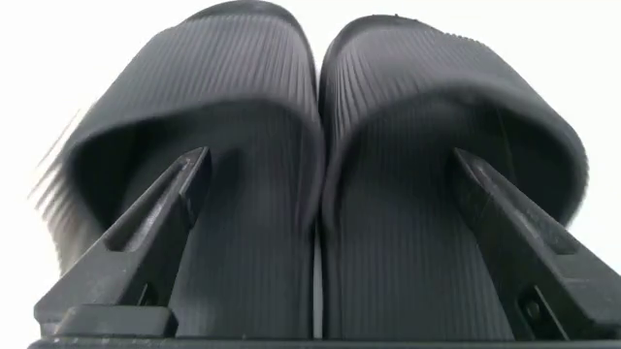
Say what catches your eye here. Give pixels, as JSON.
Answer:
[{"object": "black slippers", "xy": [243, 126]}]

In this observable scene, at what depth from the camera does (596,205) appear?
19.0cm

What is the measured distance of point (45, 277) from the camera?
15.8 cm

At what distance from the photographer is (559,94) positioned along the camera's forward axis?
0.681ft
